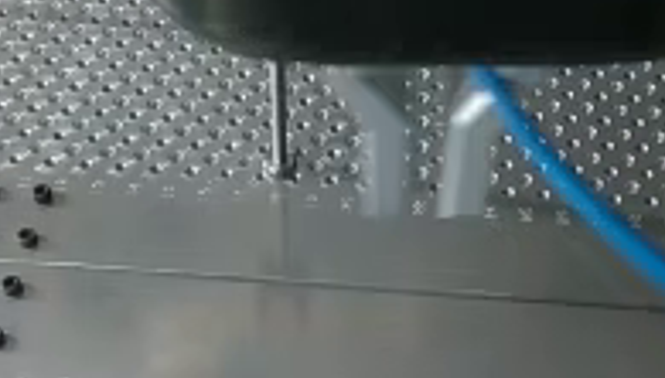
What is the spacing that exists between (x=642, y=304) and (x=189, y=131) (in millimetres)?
272

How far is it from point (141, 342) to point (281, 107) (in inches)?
5.66

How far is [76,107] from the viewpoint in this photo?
621 millimetres

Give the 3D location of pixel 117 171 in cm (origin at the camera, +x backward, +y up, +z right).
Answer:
(-58.9, 1.0, -12.2)

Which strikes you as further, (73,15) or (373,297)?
(73,15)

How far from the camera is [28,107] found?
0.619 metres

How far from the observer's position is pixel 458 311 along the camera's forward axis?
21.10 inches

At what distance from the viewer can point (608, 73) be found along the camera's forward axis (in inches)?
25.50

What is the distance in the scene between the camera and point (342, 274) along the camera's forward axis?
54.9cm

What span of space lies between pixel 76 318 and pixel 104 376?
3.7 cm

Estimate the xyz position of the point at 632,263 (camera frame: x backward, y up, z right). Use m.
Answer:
(-0.556, -0.040, 0.161)

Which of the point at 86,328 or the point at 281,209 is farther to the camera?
the point at 281,209

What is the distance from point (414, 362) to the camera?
1.694 ft

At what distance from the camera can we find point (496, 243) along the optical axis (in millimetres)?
563

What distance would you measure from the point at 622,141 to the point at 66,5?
36.4 cm

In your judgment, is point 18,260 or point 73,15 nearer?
point 18,260

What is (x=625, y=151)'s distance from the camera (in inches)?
23.90

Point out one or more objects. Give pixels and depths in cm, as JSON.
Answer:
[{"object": "post", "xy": [277, 124], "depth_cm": 56.9}]
